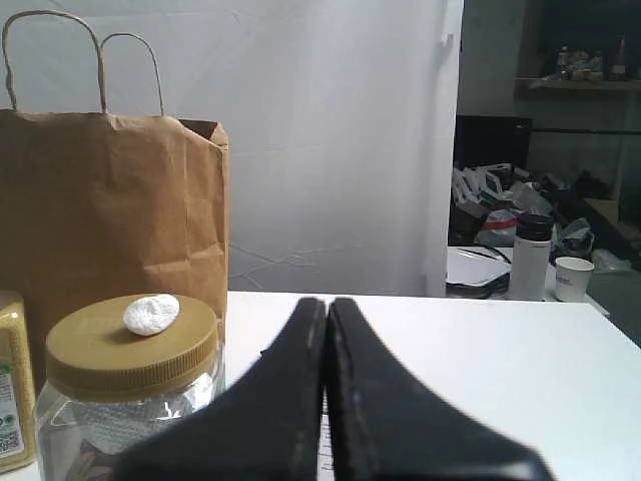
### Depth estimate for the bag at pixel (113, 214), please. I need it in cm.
42.3

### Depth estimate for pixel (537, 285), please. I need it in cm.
103.4

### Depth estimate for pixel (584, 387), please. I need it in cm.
52.2

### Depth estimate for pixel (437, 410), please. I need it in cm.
6.9

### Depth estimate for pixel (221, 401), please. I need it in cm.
7.1

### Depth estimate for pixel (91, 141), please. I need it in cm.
40.9

